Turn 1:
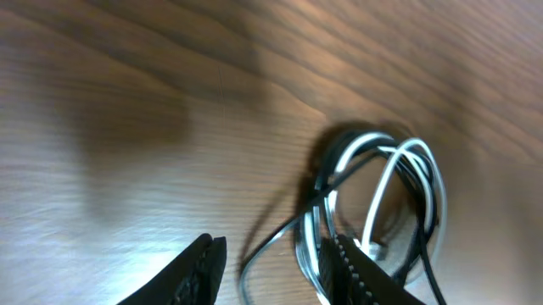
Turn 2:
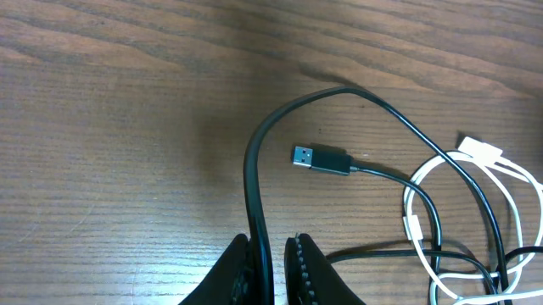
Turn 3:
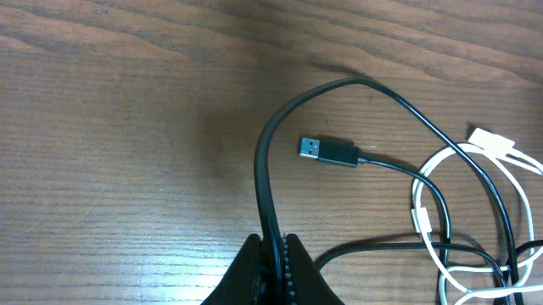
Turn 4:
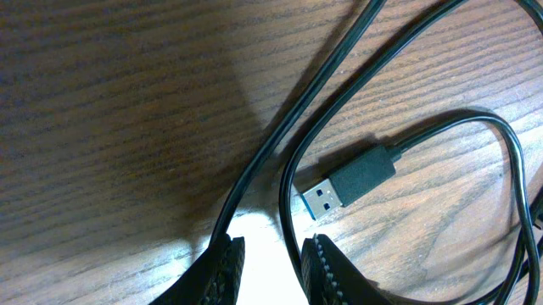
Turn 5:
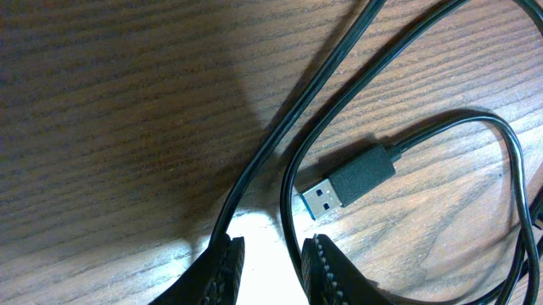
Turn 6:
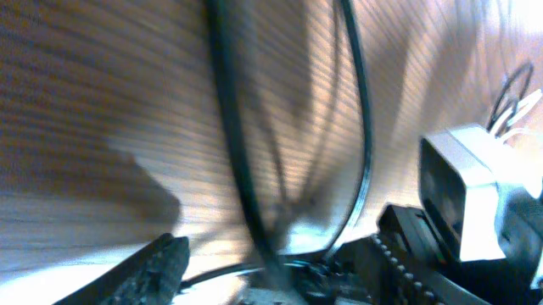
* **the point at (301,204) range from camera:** 6 in
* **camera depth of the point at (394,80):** 7 in
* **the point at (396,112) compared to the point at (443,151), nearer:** the point at (443,151)
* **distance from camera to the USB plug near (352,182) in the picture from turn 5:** 4 in
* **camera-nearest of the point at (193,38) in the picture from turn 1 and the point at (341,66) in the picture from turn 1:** the point at (193,38) in the picture from turn 1
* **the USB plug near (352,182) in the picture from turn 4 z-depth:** 4 in
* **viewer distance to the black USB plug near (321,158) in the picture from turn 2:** 7 in
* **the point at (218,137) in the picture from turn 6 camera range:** 4 in
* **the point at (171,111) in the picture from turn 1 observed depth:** 5 in
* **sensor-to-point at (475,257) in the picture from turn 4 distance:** 6 in
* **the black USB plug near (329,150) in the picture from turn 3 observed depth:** 7 in
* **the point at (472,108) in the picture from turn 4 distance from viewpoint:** 5 in
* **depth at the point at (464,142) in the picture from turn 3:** 8 in
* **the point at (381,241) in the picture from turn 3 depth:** 8 in
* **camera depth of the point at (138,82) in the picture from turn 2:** 7 in
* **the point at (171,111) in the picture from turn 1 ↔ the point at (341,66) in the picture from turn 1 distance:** 4 in
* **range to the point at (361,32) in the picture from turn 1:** 7 in
